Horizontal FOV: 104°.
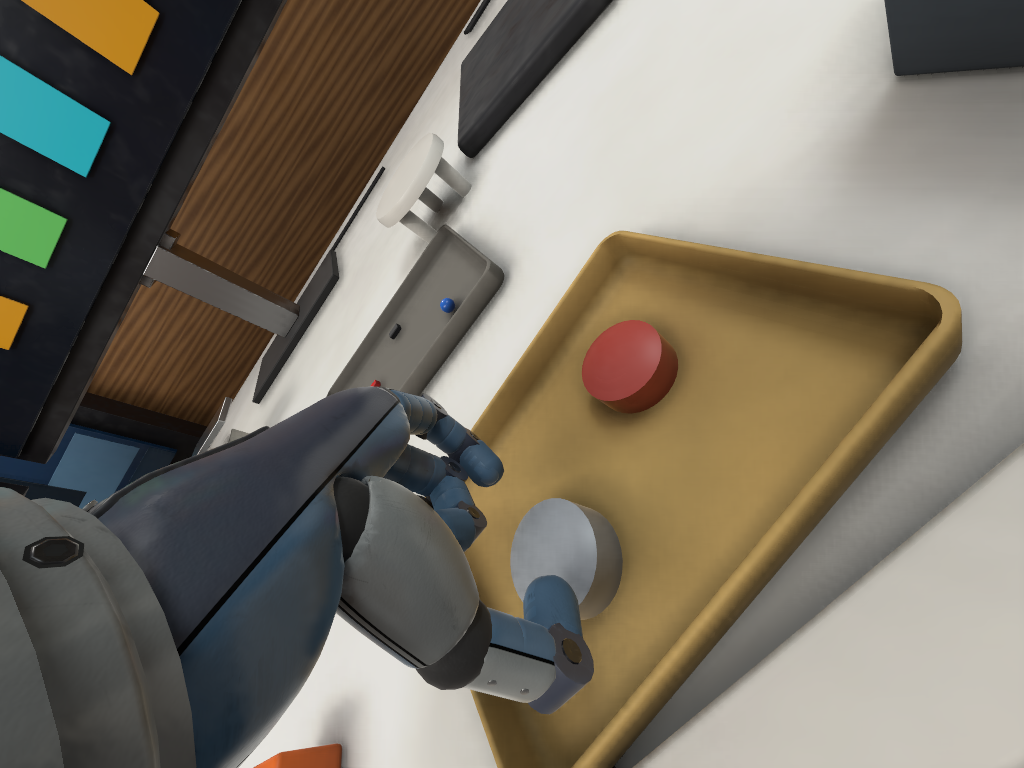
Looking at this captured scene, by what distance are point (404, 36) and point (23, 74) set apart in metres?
1.047

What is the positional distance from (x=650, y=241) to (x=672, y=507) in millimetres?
108

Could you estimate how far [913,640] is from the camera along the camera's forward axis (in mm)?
76

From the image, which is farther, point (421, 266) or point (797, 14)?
point (421, 266)

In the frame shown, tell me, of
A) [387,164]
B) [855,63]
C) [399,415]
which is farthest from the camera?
[387,164]

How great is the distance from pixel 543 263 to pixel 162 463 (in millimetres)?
1805

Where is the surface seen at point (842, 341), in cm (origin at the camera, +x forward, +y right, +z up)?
(12.0, 10.0, 1.3)

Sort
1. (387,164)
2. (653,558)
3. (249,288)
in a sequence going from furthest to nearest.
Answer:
(387,164) → (249,288) → (653,558)

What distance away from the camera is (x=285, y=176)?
4.253 feet

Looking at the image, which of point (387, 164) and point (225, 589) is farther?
point (387, 164)

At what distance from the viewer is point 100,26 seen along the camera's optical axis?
0.496m

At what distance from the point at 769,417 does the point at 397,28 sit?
5.267 feet

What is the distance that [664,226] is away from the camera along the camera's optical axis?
0.641ft

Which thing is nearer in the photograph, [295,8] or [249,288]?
[249,288]

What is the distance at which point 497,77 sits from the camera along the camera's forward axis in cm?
42.1

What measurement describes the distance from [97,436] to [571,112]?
180.5 centimetres

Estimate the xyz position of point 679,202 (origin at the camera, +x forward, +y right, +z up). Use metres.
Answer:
(0.195, 0.082, 0.089)

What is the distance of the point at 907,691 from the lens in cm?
7.4

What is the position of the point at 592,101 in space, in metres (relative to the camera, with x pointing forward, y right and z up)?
(0.302, 0.061, 0.215)

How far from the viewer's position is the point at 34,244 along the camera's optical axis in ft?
1.883

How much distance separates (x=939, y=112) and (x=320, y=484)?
0.211 m

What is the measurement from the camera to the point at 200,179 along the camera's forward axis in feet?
4.008

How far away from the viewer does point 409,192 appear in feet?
1.222
